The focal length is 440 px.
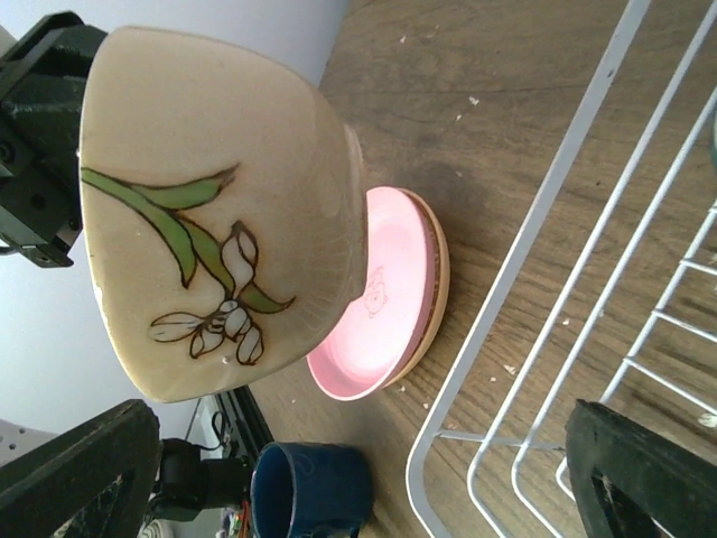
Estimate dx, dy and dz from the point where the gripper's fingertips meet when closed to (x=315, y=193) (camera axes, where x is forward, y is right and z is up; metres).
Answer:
(0.015, -0.012, 0.053)

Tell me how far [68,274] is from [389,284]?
0.57 metres

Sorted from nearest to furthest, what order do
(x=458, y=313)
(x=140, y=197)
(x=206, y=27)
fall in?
1. (x=140, y=197)
2. (x=458, y=313)
3. (x=206, y=27)

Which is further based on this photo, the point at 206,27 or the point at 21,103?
the point at 206,27

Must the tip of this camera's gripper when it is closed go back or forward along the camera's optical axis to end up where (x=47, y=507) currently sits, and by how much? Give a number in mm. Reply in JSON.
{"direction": "back", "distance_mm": 33}

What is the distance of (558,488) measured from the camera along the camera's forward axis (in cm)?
26.8

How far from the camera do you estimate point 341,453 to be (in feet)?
1.35

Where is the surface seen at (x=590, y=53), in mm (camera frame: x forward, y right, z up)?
(314, 170, 157)

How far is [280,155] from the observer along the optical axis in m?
0.10

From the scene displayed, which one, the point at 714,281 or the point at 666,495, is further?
the point at 714,281

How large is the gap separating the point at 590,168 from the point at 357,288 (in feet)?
0.79

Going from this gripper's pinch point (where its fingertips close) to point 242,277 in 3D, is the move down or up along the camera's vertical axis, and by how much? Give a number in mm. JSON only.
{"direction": "up", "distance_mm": 32}

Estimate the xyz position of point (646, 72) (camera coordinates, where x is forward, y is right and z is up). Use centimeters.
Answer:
(27.8, 18.7, 12.7)

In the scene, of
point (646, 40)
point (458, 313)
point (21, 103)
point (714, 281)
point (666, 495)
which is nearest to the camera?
point (666, 495)

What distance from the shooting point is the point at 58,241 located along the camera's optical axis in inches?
7.27

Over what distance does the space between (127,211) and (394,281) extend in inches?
12.50

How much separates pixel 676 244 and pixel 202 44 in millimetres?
260

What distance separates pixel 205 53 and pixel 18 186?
4.24 inches

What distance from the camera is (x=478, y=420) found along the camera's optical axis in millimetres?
326

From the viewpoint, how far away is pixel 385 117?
526 millimetres

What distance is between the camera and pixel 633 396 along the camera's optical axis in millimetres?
245

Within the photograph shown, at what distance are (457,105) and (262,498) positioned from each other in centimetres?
42.2

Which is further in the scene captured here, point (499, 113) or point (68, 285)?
point (68, 285)

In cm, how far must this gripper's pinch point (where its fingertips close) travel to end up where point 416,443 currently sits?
13.2

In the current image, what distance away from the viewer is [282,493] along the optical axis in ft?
1.40

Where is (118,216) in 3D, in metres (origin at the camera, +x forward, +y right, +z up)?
(0.091, -0.050, 0.011)

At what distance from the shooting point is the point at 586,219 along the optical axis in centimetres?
29.0
